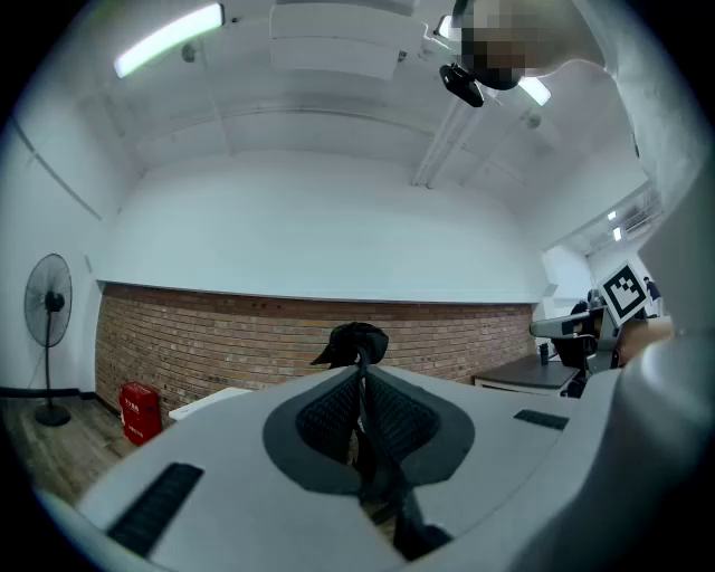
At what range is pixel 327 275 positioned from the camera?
1.19m

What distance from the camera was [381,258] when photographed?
4.298 ft

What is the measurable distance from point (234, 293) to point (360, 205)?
1250mm

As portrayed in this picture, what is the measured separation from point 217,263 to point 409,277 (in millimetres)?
1501

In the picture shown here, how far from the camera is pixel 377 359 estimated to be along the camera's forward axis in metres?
0.68

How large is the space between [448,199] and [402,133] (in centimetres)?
89.1

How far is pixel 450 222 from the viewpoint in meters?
1.60

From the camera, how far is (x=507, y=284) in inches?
60.20

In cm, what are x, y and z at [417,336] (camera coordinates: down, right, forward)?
(41.4, 47.1, 129.1)

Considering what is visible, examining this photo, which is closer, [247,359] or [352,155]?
[247,359]

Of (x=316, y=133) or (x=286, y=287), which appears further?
(x=316, y=133)

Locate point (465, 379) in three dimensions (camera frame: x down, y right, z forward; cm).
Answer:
(83.4, 94.5, 124.2)

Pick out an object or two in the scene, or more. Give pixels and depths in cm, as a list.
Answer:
- jacket (355, 339): 72.8 cm

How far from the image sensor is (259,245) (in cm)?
115.8

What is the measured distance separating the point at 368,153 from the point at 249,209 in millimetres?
1372

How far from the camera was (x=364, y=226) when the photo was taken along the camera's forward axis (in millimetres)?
1370

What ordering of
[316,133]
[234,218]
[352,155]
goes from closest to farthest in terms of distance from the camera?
[234,218] < [316,133] < [352,155]

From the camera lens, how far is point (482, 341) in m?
1.39
